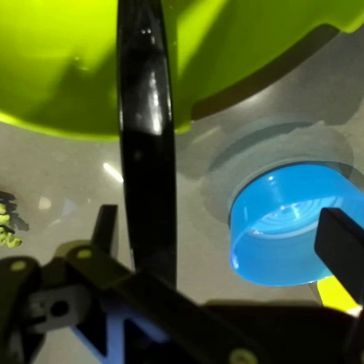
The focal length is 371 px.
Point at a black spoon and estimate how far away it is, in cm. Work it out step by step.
Position in the image: (149, 152)
Endpoints: (120, 146), (174, 142)
Size in pixels = √((174 − 120)² + (146 − 142)²) = 54 px
Real size ≈ 1.8 cm
Depth = focal length × real size / size in pixels = 371 × 1.8 / 54 = 12.4 cm
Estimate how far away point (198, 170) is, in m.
0.293
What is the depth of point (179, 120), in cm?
14.8
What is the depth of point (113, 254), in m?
0.133
